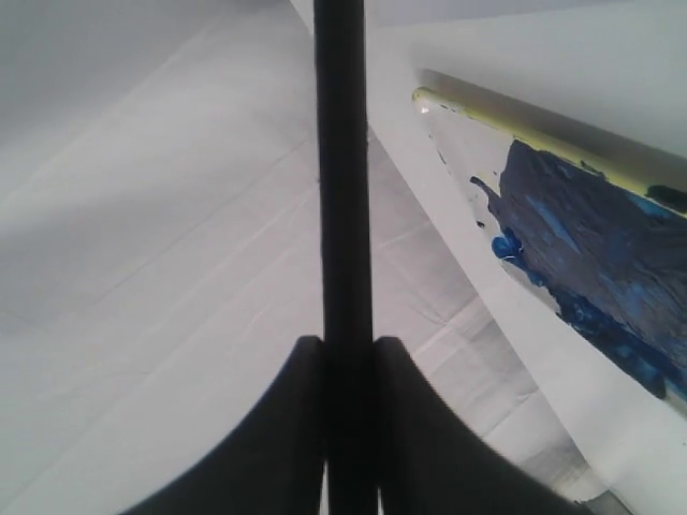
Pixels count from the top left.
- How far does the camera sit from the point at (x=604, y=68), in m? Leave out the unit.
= 0.175
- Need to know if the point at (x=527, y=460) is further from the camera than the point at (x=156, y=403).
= yes
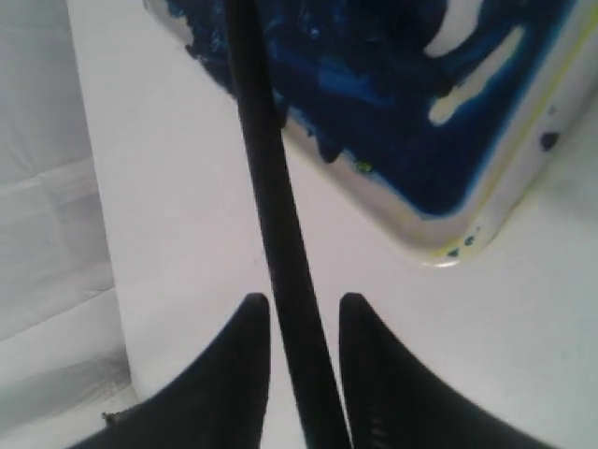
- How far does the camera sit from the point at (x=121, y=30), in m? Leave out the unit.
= 0.376
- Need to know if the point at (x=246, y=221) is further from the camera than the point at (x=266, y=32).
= yes
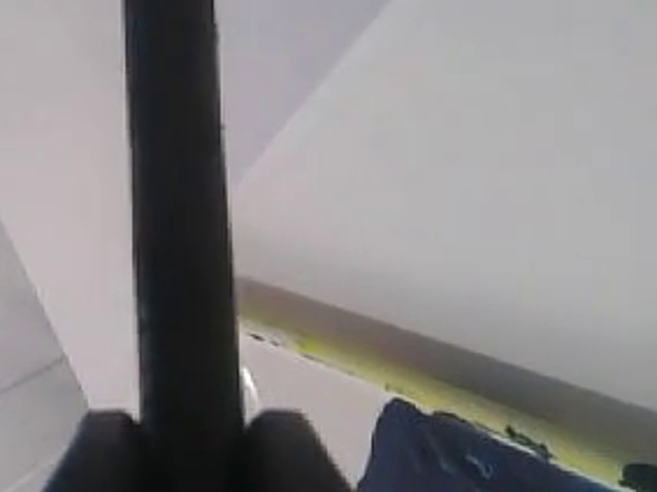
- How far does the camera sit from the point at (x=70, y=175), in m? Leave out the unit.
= 0.468
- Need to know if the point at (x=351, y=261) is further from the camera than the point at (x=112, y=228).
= no
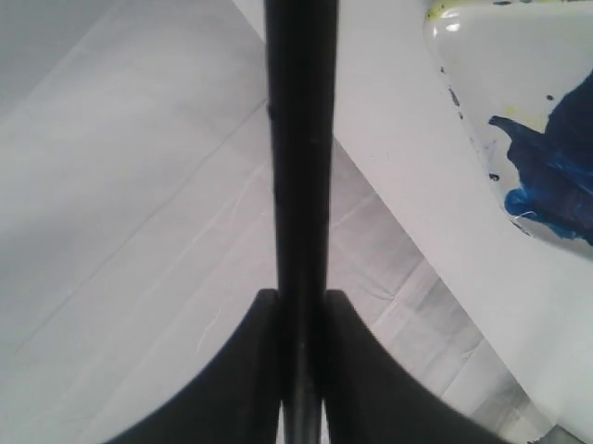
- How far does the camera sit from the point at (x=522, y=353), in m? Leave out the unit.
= 0.648
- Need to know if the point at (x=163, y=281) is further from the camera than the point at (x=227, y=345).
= yes
